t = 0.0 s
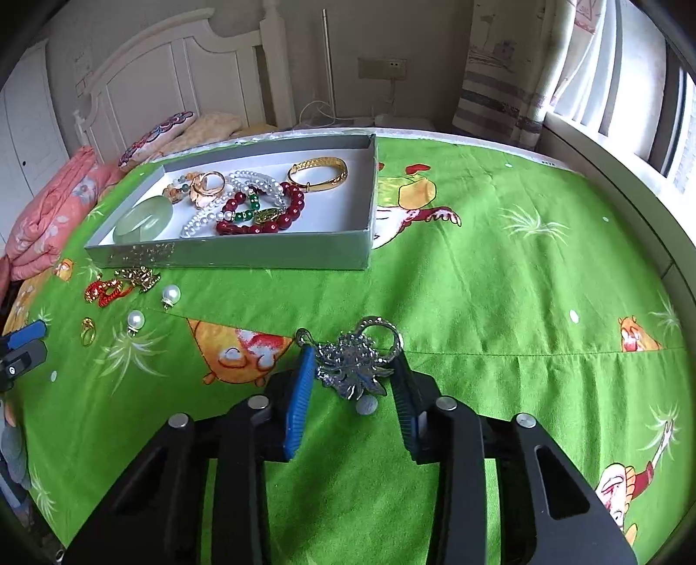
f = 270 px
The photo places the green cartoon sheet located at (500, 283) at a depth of 15.4 cm.
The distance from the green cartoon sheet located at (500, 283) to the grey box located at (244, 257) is 16.8 cm.
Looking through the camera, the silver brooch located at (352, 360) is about 12.4 cm away.
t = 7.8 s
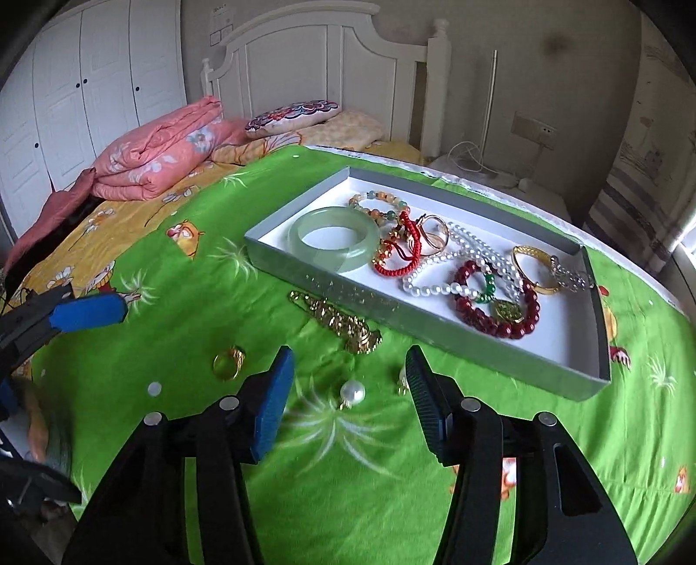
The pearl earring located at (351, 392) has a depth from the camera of 13.7 cm.
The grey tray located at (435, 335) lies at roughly 15.9 cm from the camera.
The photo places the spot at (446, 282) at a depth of 20.6 cm.
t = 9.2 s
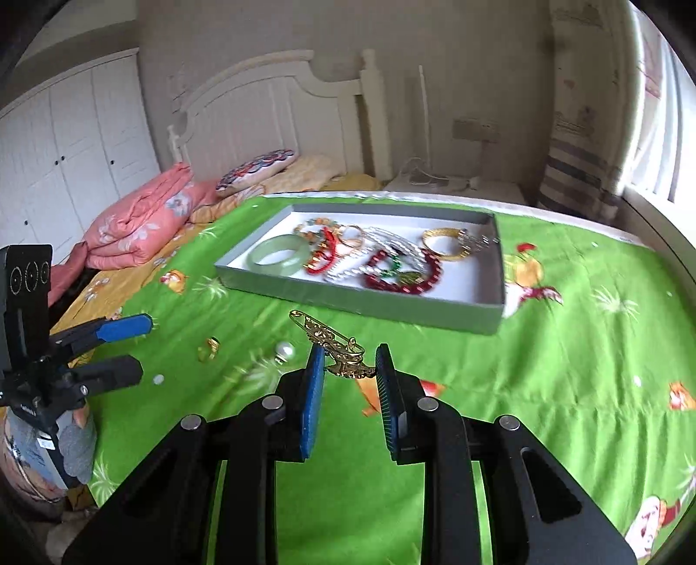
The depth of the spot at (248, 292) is 27.9 cm.
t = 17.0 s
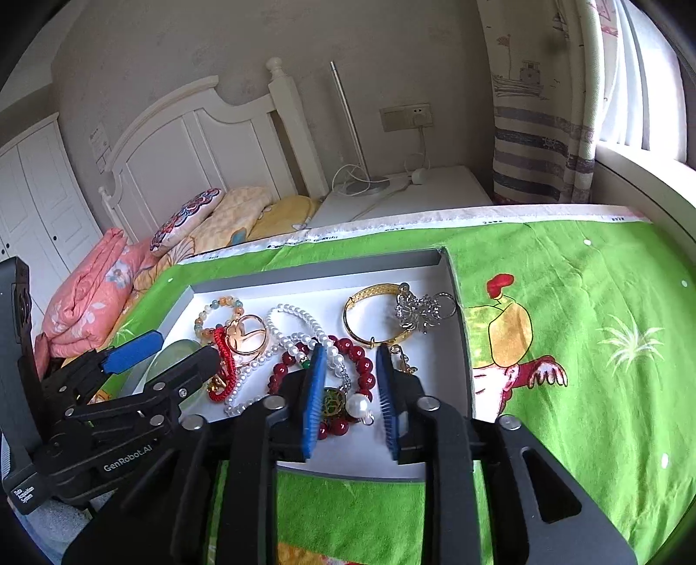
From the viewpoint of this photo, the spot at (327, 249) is 31.1 cm away.
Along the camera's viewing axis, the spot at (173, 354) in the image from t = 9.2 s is 21.9 cm out.
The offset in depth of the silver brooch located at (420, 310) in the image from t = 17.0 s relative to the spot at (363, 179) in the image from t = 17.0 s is -70.8 cm.
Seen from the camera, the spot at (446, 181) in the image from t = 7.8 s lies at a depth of 35.1 cm.
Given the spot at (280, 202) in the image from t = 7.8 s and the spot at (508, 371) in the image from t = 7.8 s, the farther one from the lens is the spot at (280, 202) in the image from t = 7.8 s.
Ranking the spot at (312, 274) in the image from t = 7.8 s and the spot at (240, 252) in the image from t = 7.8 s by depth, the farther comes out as the spot at (240, 252) in the image from t = 7.8 s.
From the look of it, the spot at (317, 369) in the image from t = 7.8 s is 15.6 cm from the camera.
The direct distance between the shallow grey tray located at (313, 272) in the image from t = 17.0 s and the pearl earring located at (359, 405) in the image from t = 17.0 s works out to 13.6 cm.
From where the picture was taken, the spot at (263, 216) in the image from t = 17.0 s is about 92.2 cm away.
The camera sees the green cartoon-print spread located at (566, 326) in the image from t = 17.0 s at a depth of 14.7 cm.
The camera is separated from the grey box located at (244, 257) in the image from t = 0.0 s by 16.7 cm.
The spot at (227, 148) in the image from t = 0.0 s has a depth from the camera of 27.0 cm.
